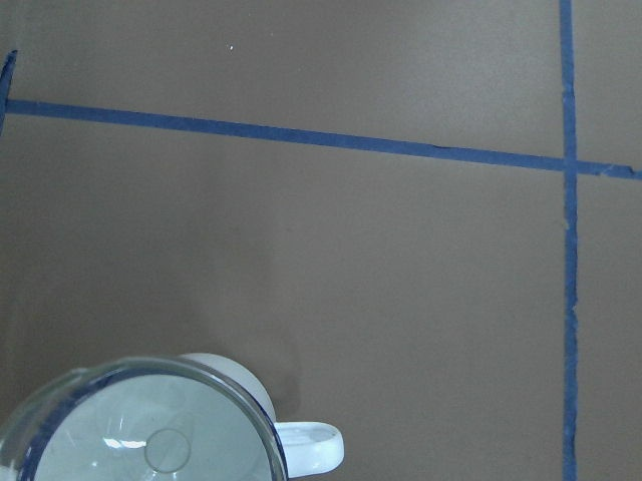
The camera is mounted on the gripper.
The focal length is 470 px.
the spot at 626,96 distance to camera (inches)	13.6
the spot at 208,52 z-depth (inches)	12.9
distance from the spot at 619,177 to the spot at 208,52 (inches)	12.1
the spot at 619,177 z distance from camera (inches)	13.3
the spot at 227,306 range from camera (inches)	12.0
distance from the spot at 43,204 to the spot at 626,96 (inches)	16.5
